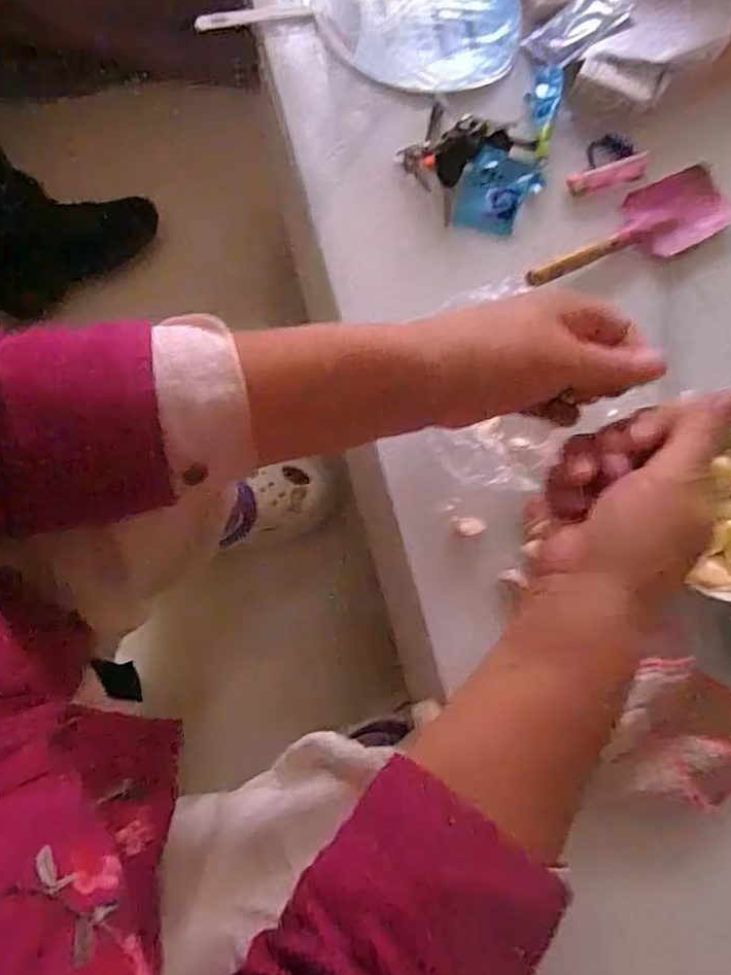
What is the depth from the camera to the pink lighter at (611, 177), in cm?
57.8
